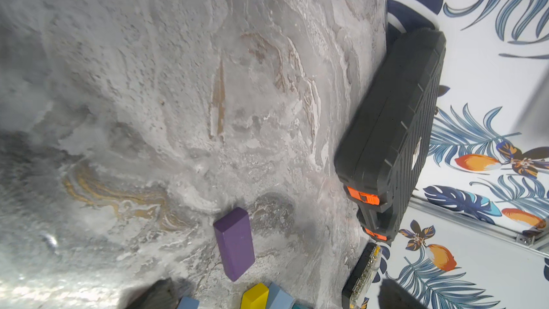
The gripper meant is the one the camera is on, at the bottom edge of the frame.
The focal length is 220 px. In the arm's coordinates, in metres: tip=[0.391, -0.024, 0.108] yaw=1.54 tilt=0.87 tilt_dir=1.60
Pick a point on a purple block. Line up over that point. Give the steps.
Purple block: pixel (232, 227)
Spot straight below the gripper: (171, 208)
Gap right in the picture ≈ 0.038 m
Gap up in the picture ≈ -0.031 m
Picture right, in the arm's axes = (cos(yaw), sin(yaw)) = (cos(1.54), sin(1.54)) = (0.031, 1.000)
Picture up, in the arm's axes = (-sin(yaw), cos(yaw)) = (-1.000, 0.031)
Move = gap right × picture right + gap up × picture up = 0.038 × (0.031, 1.000) + (-0.031) × (-1.000, 0.031) = (0.032, 0.037) m
Target = tip + move = (0.391, -0.024) + (0.032, 0.037) = (0.423, 0.013) m
Length of the move = √(0.032² + 0.037²) = 0.049 m
Lined up to begin with (within 0.02 m)? 0.049 ≥ 0.02, so no
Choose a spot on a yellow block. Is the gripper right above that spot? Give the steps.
Yellow block: pixel (256, 296)
Spot straight below the gripper: (171, 208)
Gap right in the picture ≈ 0.062 m
Gap up in the picture ≈ -0.137 m
Picture right, in the arm's axes = (cos(yaw), sin(yaw)) = (cos(1.54), sin(1.54)) = (0.031, 1.000)
Picture up, in the arm's axes = (-sin(yaw), cos(yaw)) = (-1.000, 0.031)
Move = gap right × picture right + gap up × picture up = 0.062 × (0.031, 1.000) + (-0.137) × (-1.000, 0.031) = (0.139, 0.058) m
Target = tip + move = (0.391, -0.024) + (0.139, 0.058) = (0.530, 0.034) m
Length of the move = √(0.139² + 0.058²) = 0.151 m
Lined up (within 0.02 m)? 0.151 ≥ 0.02, so no
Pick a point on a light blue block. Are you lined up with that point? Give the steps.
Light blue block: pixel (280, 300)
Spot straight below the gripper: (171, 208)
Gap right in the picture ≈ 0.107 m
Gap up in the picture ≈ -0.190 m
Picture right, in the arm's axes = (cos(yaw), sin(yaw)) = (cos(1.54), sin(1.54)) = (0.031, 1.000)
Picture up, in the arm's axes = (-sin(yaw), cos(yaw)) = (-1.000, 0.031)
Move = gap right × picture right + gap up × picture up = 0.107 × (0.031, 1.000) + (-0.190) × (-1.000, 0.031) = (0.193, 0.101) m
Target = tip + move = (0.391, -0.024) + (0.193, 0.101) = (0.584, 0.077) m
Length of the move = √(0.193² + 0.101²) = 0.218 m
Lined up (within 0.02 m)? 0.218 ≥ 0.02, so no
